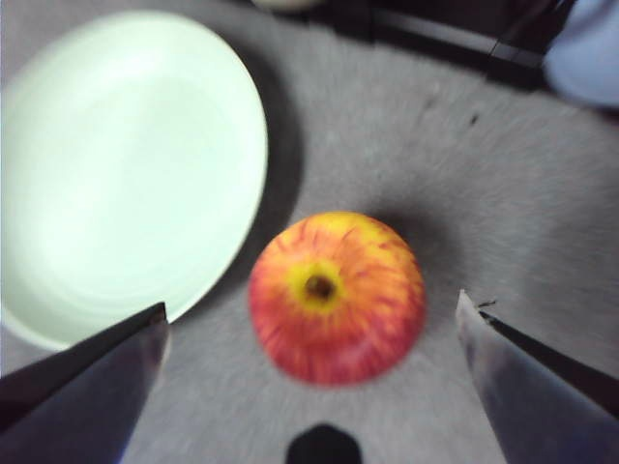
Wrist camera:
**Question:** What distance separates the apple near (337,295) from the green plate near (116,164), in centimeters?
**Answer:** 18.2 cm

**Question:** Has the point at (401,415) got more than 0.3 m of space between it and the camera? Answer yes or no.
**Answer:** No

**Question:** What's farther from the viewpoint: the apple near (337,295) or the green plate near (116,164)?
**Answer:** The green plate

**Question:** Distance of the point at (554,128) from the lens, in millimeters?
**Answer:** 214 mm

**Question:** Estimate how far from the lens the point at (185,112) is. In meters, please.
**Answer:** 0.265 m

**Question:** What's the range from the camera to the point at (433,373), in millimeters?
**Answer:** 204 mm

